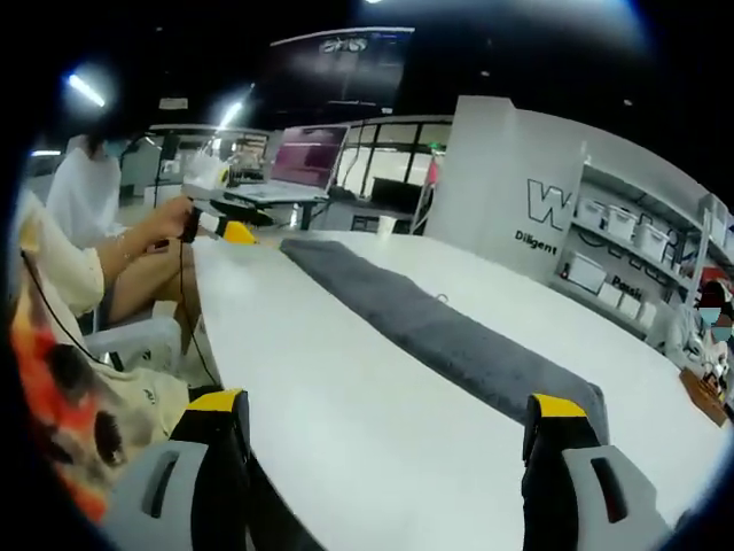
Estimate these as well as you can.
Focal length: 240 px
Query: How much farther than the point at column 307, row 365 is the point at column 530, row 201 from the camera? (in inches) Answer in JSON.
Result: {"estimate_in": 77.2}
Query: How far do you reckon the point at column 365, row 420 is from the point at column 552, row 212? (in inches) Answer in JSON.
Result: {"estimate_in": 109.7}
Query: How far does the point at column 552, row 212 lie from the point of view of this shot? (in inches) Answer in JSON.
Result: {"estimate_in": 80.4}
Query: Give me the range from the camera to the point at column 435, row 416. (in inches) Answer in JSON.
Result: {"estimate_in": 8.0}
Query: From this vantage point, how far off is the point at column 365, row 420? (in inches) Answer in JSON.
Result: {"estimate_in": 7.3}
